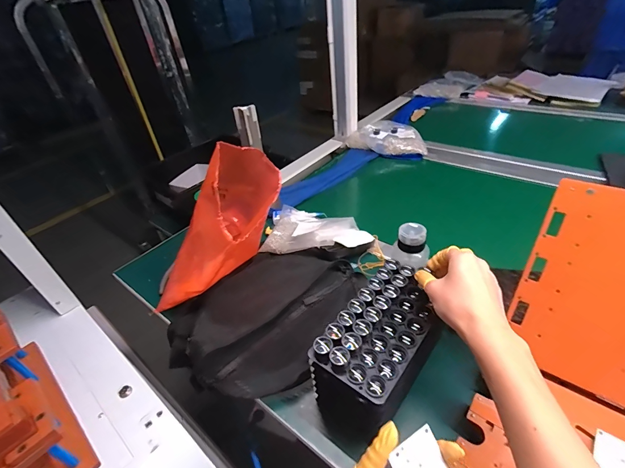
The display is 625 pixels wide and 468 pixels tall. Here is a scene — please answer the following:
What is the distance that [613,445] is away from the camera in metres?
0.346

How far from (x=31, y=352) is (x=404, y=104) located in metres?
1.378

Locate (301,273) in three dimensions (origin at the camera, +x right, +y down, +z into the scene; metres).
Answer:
(-0.019, 0.071, 0.589)

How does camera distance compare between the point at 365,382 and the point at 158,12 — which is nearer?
the point at 365,382

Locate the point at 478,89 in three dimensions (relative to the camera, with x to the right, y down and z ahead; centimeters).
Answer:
(66.3, -57.9, 131.1)

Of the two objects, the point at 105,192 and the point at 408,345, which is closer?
the point at 408,345

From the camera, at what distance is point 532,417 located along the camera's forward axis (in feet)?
0.804

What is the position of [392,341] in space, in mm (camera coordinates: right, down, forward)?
(96, 128, 391)

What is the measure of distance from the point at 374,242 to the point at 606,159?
721 mm

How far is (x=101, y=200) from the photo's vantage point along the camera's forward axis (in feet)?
7.754

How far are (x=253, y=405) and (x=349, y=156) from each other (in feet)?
2.886

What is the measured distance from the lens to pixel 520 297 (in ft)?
1.381

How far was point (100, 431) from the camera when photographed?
46.2cm

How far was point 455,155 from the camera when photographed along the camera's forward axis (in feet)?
3.174

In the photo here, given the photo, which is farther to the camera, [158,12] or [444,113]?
[158,12]

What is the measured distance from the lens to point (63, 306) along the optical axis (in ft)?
2.093

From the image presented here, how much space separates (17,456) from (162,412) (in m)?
0.177

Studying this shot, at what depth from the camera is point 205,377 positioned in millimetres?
483

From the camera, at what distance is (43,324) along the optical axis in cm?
62.2

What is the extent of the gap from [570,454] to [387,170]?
2.828ft

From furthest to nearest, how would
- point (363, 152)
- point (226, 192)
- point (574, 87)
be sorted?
1. point (574, 87)
2. point (363, 152)
3. point (226, 192)

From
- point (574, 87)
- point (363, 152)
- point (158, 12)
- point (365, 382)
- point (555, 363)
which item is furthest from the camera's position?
point (158, 12)

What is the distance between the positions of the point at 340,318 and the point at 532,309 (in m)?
0.243
